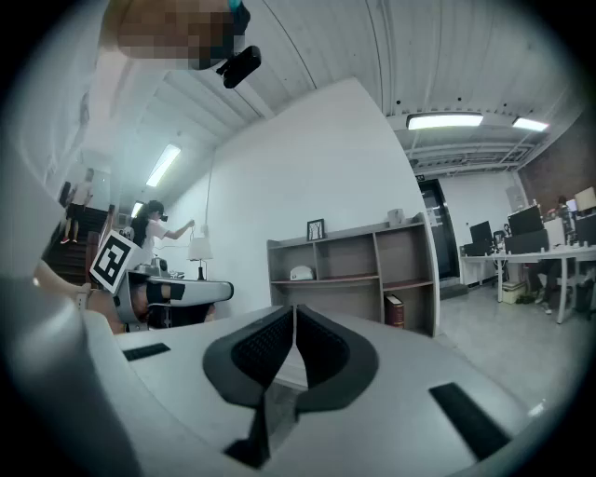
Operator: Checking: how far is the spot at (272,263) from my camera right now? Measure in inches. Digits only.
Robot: 34.2
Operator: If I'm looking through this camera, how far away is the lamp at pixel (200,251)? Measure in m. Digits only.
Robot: 0.947
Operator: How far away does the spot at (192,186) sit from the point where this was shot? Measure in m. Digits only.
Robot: 1.686
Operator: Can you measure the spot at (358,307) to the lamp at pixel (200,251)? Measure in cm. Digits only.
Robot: 115.4
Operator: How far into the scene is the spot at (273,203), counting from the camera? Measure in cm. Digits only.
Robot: 104.5
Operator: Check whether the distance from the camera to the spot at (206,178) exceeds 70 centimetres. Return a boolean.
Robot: true
